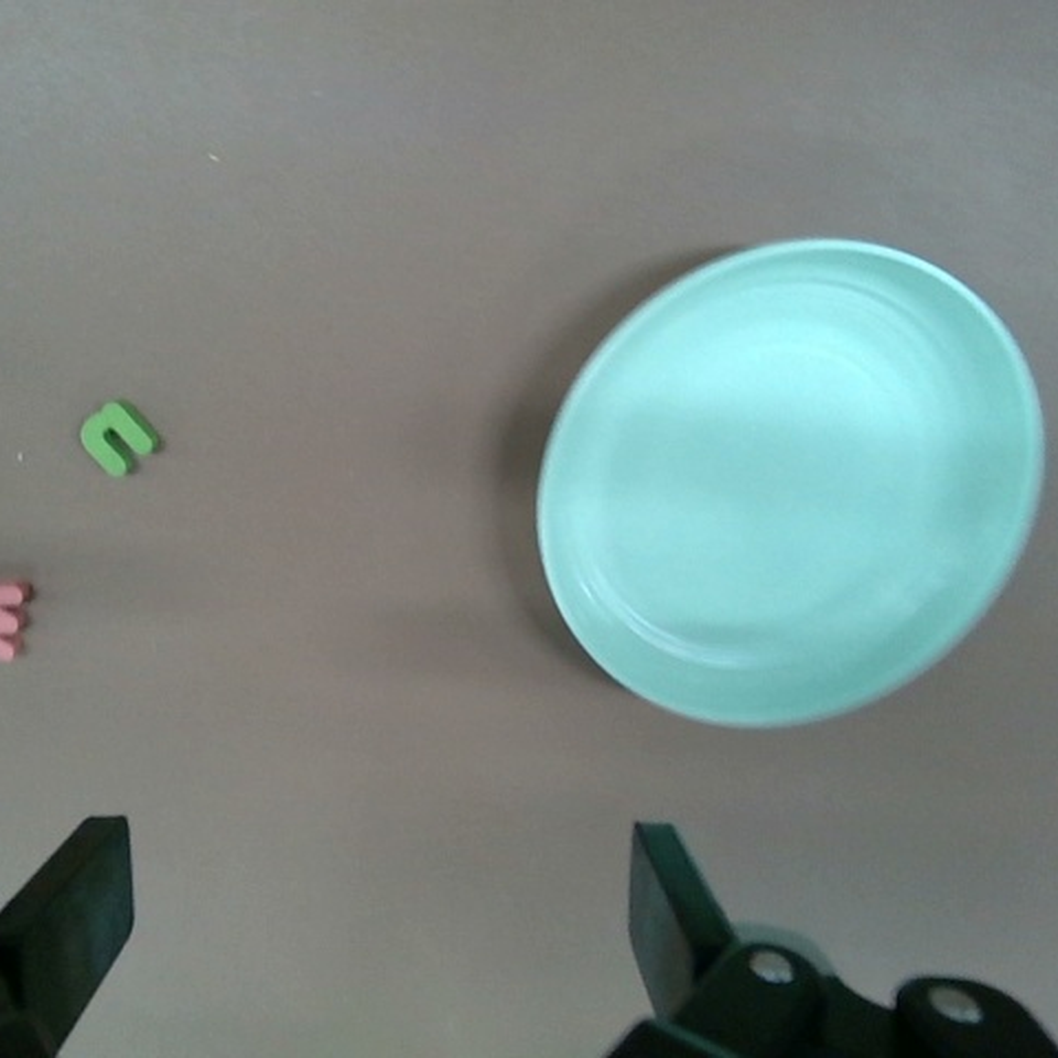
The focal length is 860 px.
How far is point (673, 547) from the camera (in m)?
0.358
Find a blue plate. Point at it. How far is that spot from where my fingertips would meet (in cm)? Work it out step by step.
Where the fingertips would meet: pixel (387, 842), depth: about 16.4 cm
Blue plate: pixel (787, 494), depth: about 35.4 cm
Forward = object depth - fingertip depth = 35.4 - 16.4 = 19.0 cm
Right of the fingertips: about 15.4 cm
Down from the fingertips: about -7.5 cm
Straight-line distance = sqrt(forward^2 + right^2 + down^2) = sqrt(19.0^2 + 15.4^2 + (-7.5)^2) = 25.6 cm
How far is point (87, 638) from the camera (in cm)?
37.1
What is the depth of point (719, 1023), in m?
0.095
